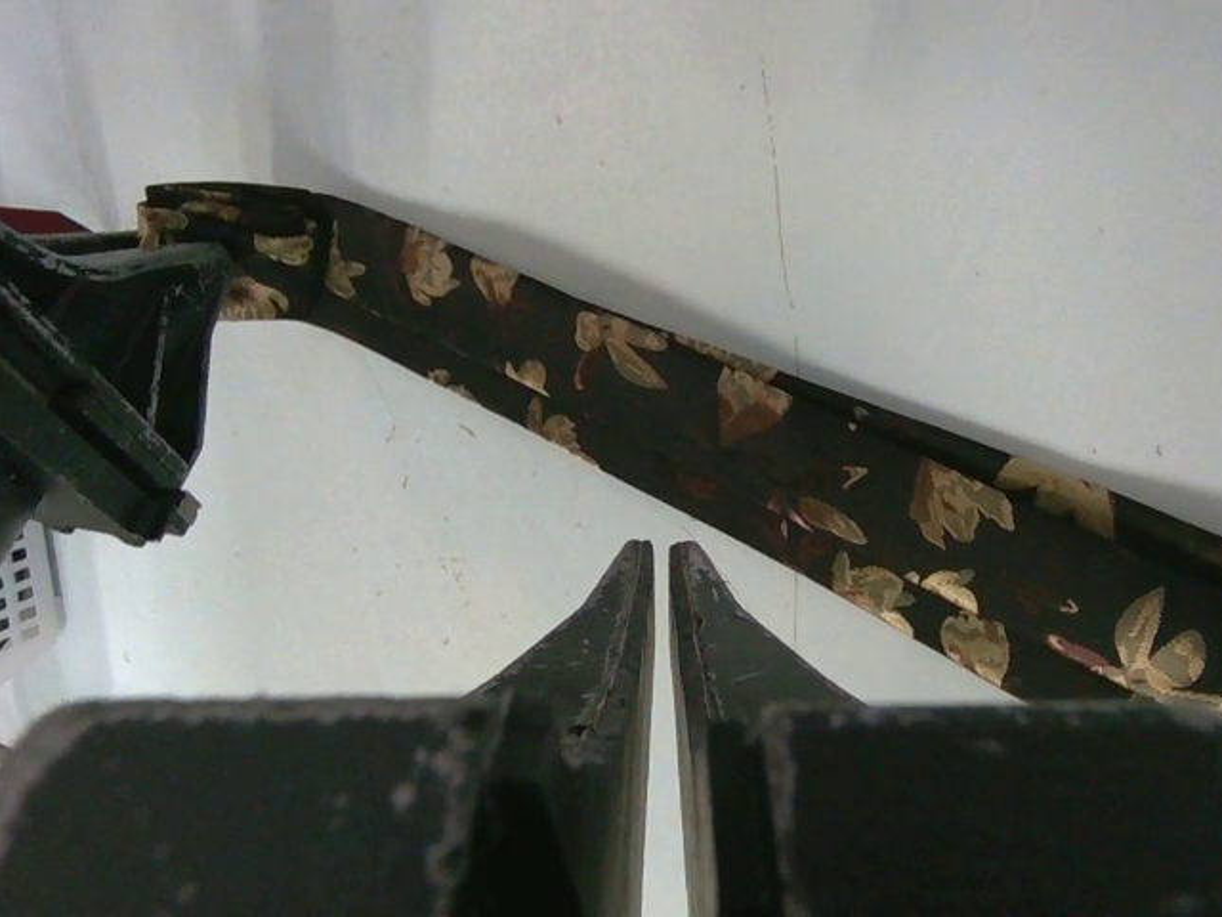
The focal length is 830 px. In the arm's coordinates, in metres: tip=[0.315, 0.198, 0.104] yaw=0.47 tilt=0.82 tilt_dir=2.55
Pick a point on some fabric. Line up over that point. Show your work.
Fabric: at (1074, 593)
Spot straight below the gripper: (804, 471)
Gap right in the picture: about 0.068 m
Gap up in the picture: about -0.025 m
Picture right, in the arm's axes = (cos(yaw), sin(yaw)) = (cos(0.47), sin(0.47)) = (0.892, 0.453)
Picture up, in the arm's axes = (-sin(yaw), cos(yaw)) = (-0.453, 0.892)
Move = gap right * picture right + gap up * picture up = 0.068 * (0.892, 0.453) + (-0.025) * (-0.453, 0.892) = (0.072, 0.009) m
Target = tip + move = (0.315, 0.198) + (0.072, 0.009) = (0.387, 0.207) m
Distance to move = sqrt(0.072^2 + 0.009^2) = 0.073 m
Lined up already (within 0.02 m)? 0.073 >= 0.02, so no
